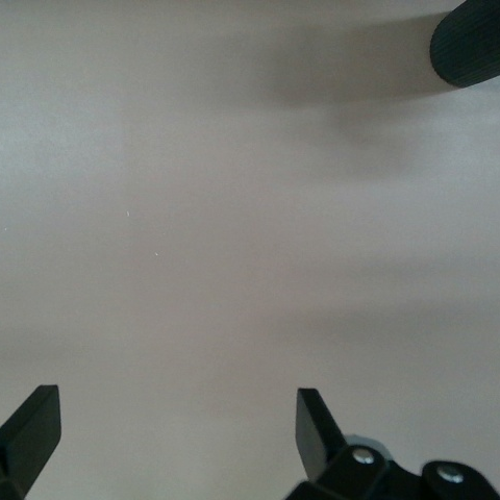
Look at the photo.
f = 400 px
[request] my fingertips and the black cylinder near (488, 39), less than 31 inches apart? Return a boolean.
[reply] True
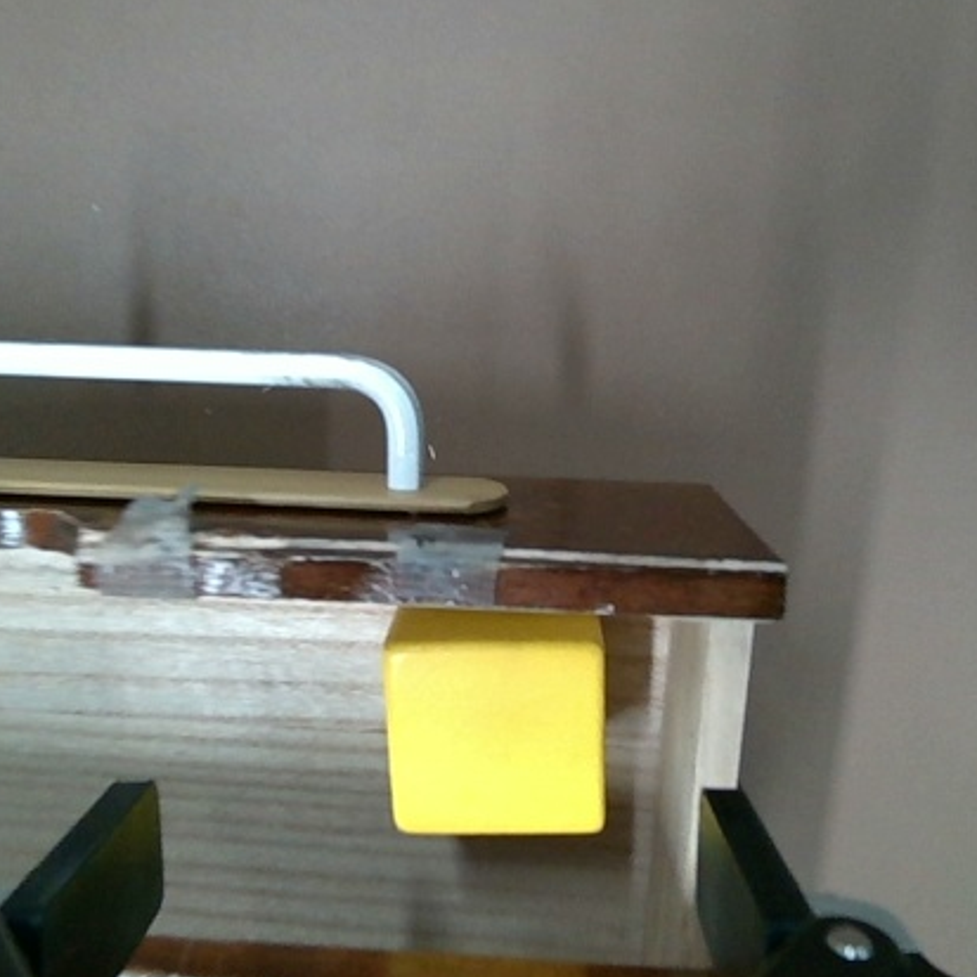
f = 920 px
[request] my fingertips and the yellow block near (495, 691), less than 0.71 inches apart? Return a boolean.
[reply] False
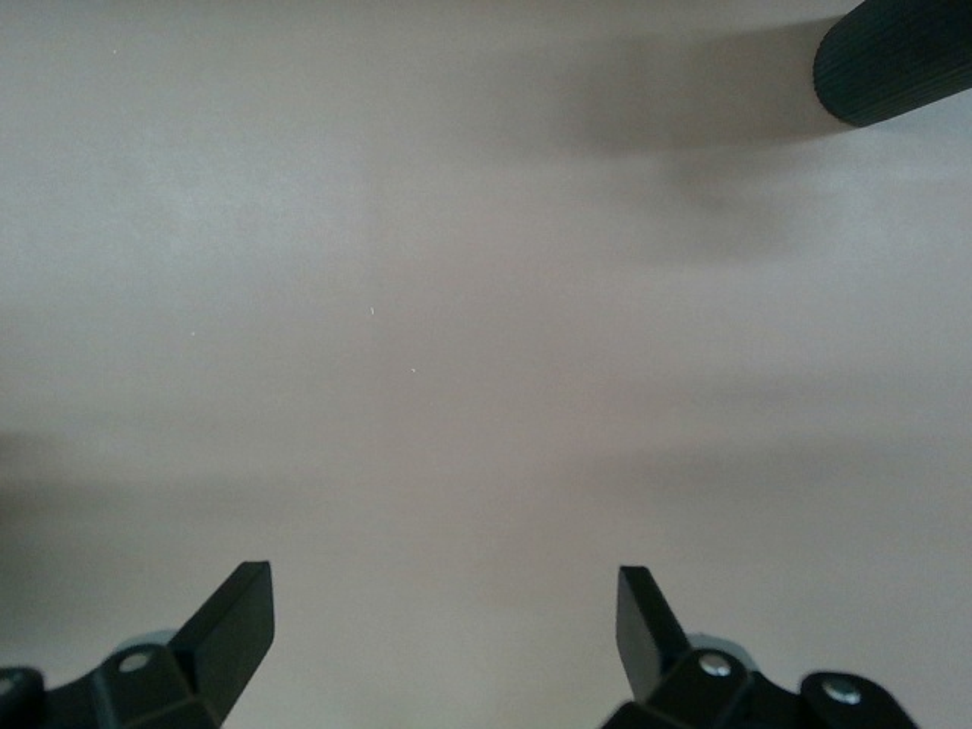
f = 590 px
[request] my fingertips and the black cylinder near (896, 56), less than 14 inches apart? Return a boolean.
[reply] False
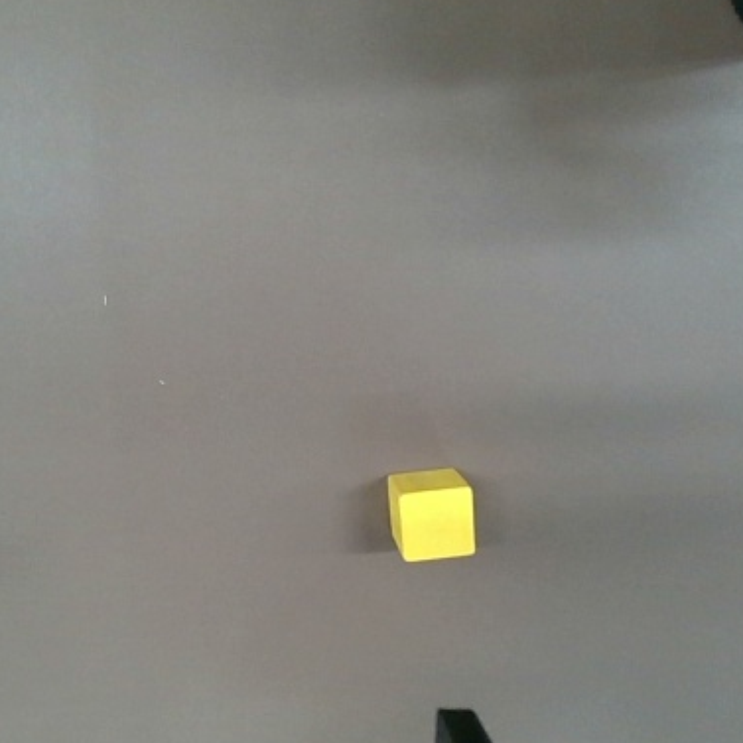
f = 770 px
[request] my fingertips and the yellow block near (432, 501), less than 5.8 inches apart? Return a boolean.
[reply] False
